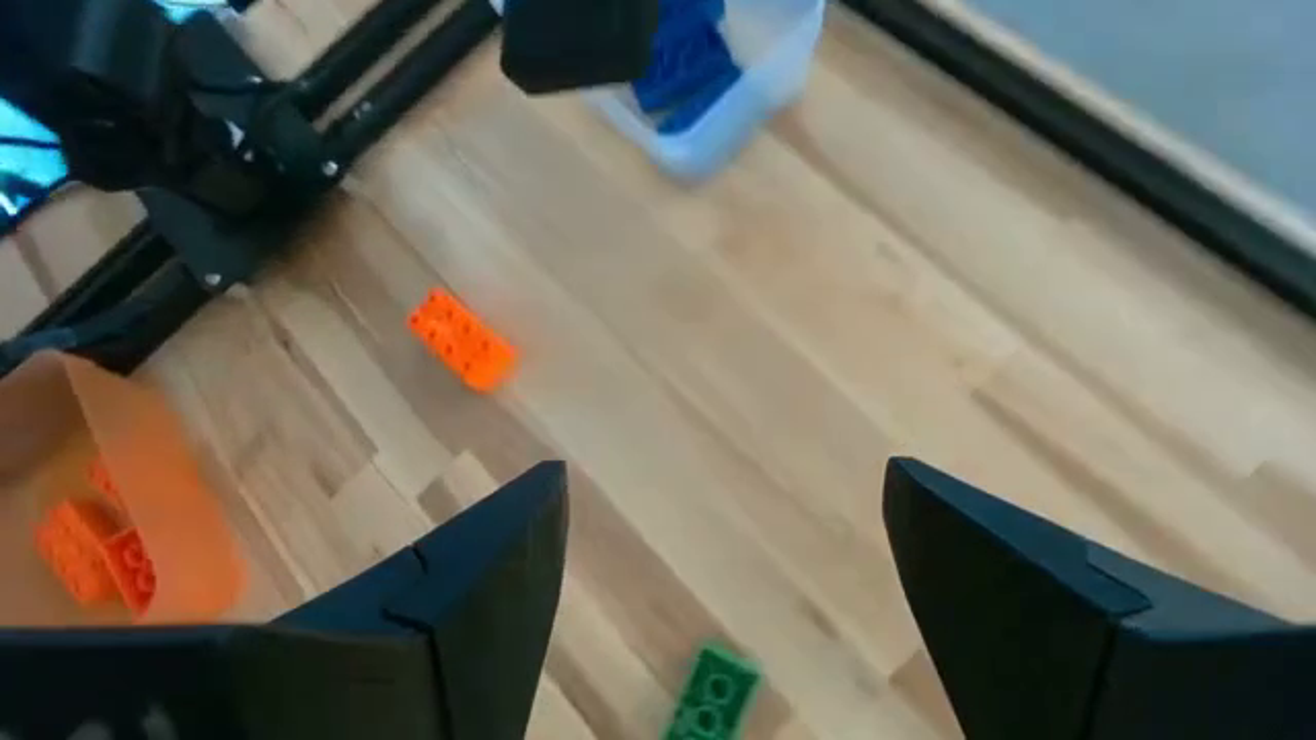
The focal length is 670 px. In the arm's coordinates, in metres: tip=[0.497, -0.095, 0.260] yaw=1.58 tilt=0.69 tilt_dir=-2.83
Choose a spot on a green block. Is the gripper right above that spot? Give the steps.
Green block: at (720, 685)
Going straight down, the gripper lands at: (804, 545)
Gap right in the image ≈ -0.043 m
Gap up in the image ≈ -0.068 m
Image right, in the arm's axes = (cos(yaw), sin(yaw)) = (cos(1.58), sin(1.58)) = (-0.009, 1.000)
Image up, in the arm's axes = (-sin(yaw), cos(yaw)) = (-1.000, -0.009)
Move = gap right × image right + gap up × image up = -0.043 × (-0.009, 1.000) + (-0.068) × (-1.000, -0.009) = (0.068, -0.042) m
Target = tip + move = (0.497, -0.095) + (0.068, -0.042) = (0.565, -0.137) m
Distance to move = √(0.068² + (-0.042)²) = 0.080 m
Lined up (within 0.02 m)? 0.080 ≥ 0.02, so no
